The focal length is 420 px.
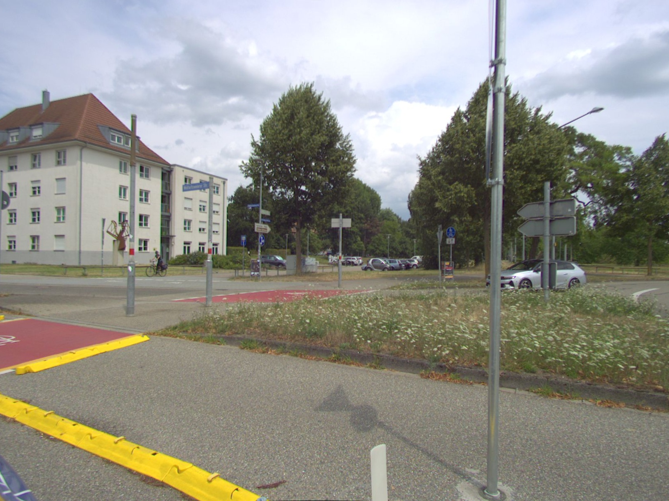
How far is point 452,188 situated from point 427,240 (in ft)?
72.5

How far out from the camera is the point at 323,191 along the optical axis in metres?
25.4

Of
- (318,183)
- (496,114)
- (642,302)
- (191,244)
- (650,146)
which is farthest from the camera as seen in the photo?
(191,244)

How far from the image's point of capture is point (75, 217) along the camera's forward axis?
38.6m

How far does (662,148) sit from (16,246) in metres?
60.1

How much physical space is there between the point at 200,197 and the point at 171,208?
204 inches

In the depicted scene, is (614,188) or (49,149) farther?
(49,149)

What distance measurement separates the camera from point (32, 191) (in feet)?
135

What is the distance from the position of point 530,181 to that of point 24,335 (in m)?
22.1

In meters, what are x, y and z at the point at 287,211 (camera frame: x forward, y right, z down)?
(26.67, -3.05, -2.42)

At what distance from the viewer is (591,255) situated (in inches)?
3146

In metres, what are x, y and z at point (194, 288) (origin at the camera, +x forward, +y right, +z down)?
(17.93, -6.12, 1.62)

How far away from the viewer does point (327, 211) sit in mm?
25555

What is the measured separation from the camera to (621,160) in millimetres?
35850

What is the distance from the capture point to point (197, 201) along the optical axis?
54.4 meters

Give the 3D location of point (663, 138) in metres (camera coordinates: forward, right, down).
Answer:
(34.83, 26.59, -8.82)

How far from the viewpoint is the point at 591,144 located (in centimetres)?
3880

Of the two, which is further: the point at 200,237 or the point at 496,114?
the point at 200,237

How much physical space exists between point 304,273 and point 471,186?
43.8 ft

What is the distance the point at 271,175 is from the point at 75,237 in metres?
24.2

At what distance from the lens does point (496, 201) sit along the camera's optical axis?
22.3 metres

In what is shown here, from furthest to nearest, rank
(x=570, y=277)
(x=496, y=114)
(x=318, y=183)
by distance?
(x=318, y=183)
(x=570, y=277)
(x=496, y=114)

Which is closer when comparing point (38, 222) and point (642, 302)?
point (642, 302)
